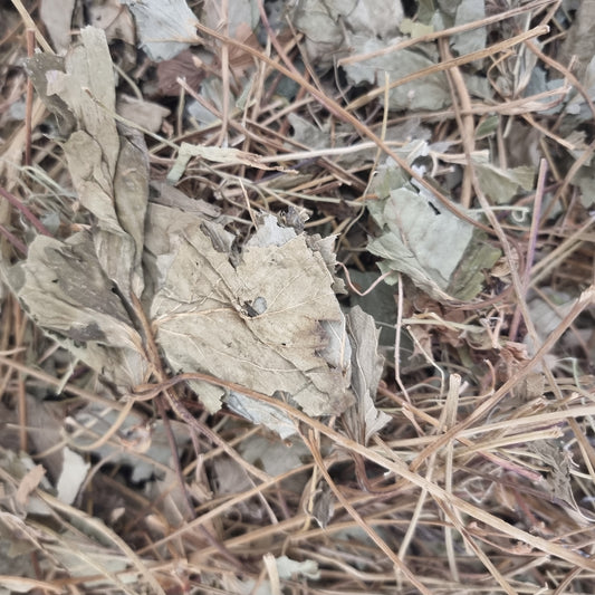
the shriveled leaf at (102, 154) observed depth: 12 centimetres.
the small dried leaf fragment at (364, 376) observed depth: 12 centimetres.
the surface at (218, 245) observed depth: 12 centimetres.
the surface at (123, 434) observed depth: 14 centimetres.
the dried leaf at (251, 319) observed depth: 12 centimetres.
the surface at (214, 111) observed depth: 12 centimetres.
